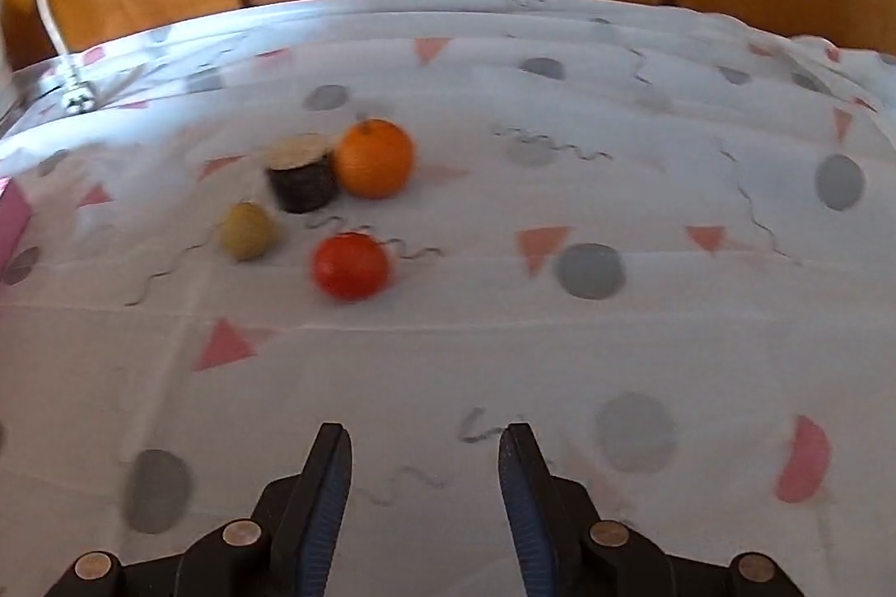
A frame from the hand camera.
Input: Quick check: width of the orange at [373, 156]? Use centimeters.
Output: Roughly 3.8 cm.
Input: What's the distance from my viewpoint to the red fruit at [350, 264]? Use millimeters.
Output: About 190 mm.
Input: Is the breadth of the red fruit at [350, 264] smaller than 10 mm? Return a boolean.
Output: false
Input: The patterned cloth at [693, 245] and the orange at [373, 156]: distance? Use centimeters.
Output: Approximately 15.3 cm.
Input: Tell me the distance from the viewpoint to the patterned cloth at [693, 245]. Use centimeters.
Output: It's 21.0 cm away.
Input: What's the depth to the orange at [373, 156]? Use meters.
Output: It's roughly 0.226 m from the lens.
